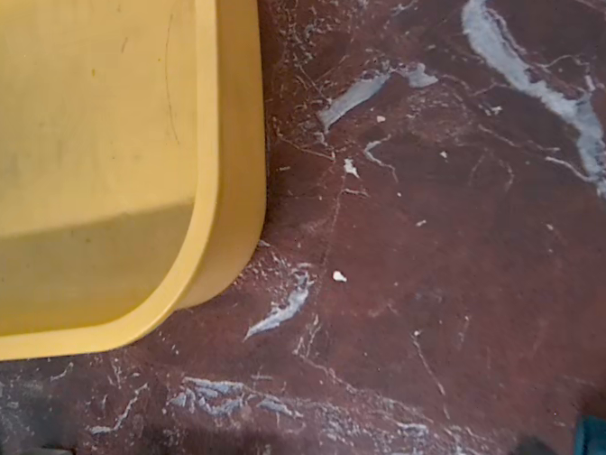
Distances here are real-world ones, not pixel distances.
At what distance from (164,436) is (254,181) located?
0.12m

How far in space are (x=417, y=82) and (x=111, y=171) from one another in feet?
0.50

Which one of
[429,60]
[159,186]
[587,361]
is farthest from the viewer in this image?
[159,186]

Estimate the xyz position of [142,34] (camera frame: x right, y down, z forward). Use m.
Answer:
(-0.082, -0.091, 0.292)

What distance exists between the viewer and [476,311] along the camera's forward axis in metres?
0.23

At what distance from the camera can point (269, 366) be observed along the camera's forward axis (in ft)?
0.85

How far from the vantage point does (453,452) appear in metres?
0.23

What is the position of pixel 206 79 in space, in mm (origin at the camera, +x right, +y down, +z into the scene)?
(-32, -46, 192)

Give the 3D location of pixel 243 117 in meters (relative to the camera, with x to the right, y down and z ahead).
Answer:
(-0.022, -0.038, 0.217)

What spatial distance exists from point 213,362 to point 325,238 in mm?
70

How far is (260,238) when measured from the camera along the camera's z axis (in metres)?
0.26

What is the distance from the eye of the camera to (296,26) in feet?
0.86

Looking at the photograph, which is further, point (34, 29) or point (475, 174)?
point (34, 29)

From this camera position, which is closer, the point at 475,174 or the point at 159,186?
the point at 475,174

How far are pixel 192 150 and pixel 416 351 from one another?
124 mm

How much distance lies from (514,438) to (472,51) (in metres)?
0.13

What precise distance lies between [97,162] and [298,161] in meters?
0.11

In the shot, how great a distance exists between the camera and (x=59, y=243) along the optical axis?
304mm

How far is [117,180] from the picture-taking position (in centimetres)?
29.0

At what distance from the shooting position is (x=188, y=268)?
0.19 metres

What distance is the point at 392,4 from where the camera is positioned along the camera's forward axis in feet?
0.81

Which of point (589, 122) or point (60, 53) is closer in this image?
point (589, 122)

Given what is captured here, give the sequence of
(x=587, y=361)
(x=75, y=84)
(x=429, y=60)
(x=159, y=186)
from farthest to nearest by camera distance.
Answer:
(x=75, y=84) → (x=159, y=186) → (x=429, y=60) → (x=587, y=361)
